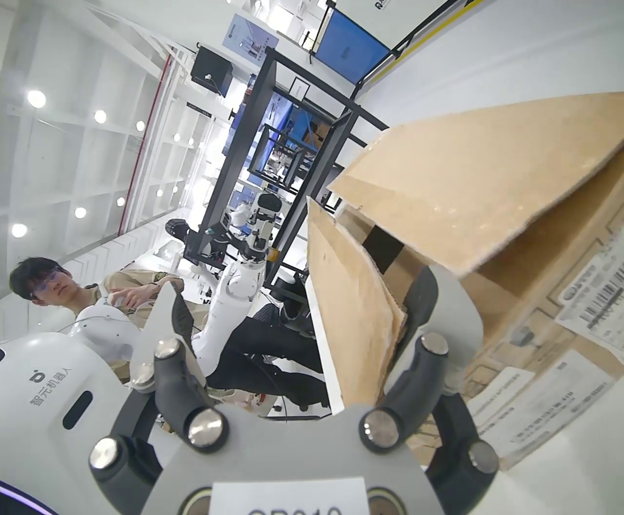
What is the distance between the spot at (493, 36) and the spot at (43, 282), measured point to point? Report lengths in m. 2.900
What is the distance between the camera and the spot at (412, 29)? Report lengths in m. 2.343
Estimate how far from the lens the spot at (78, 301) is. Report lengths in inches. 39.0
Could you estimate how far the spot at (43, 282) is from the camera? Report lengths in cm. 91.7
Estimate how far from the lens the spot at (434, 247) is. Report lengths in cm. 11.0
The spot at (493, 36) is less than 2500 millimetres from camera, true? Yes.
